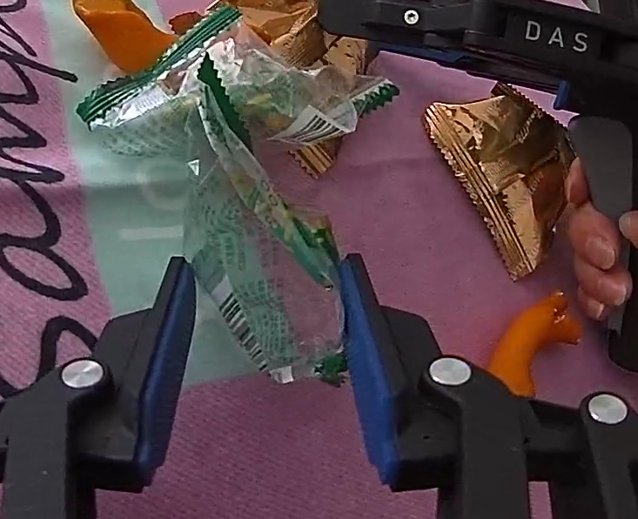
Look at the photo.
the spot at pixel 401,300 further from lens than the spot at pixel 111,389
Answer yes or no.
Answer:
Yes.
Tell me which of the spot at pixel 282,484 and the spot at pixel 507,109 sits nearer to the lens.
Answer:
spot at pixel 282,484
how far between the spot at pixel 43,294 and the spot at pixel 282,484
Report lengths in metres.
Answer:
0.074
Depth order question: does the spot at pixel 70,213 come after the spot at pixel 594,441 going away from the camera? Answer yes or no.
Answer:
Yes.
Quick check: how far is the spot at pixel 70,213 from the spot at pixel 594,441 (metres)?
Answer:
0.125
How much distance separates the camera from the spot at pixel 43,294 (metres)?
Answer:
0.115
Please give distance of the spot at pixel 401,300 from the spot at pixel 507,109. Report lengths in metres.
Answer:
0.121
